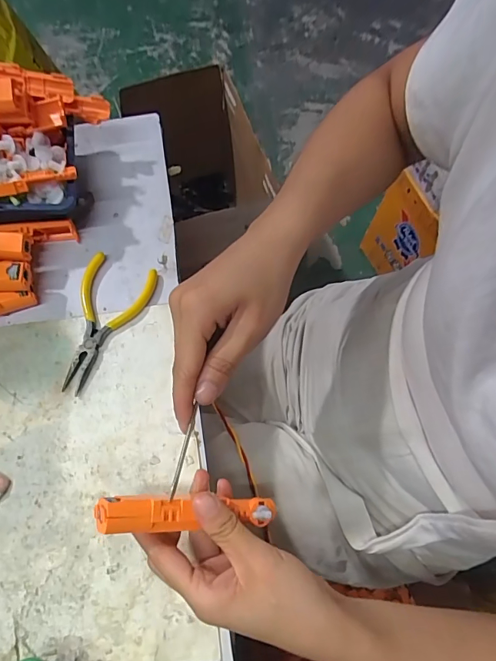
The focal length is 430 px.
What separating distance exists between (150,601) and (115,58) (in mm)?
1452

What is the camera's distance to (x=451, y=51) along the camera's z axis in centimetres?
30.1

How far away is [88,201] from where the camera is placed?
410 mm

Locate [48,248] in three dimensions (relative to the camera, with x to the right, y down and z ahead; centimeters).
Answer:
(-18.6, -7.4, 39.2)

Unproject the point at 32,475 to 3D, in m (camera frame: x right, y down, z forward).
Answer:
(-0.170, 0.115, 0.308)

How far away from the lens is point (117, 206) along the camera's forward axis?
41.3cm

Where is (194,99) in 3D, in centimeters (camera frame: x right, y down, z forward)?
(-12.3, -48.6, 99.6)

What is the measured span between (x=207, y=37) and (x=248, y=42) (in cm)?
12.3

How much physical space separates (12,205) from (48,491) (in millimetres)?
232

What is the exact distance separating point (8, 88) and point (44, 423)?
9.98 inches

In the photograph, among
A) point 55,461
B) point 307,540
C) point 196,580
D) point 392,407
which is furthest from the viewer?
point 307,540

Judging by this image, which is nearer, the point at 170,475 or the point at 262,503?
the point at 262,503

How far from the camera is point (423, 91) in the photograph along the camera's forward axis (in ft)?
1.056

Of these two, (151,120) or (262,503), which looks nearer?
(262,503)

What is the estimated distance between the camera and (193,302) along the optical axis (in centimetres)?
24.7

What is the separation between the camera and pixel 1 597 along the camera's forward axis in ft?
0.887

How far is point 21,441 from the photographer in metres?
0.319

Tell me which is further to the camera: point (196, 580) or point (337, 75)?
point (337, 75)

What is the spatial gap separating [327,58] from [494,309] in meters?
1.360

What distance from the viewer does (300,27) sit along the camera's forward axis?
1.407 meters

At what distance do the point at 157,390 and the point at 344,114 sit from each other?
0.838ft

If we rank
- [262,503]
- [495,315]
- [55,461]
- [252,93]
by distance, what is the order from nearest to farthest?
[495,315] < [262,503] < [55,461] < [252,93]

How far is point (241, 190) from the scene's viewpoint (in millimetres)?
1064
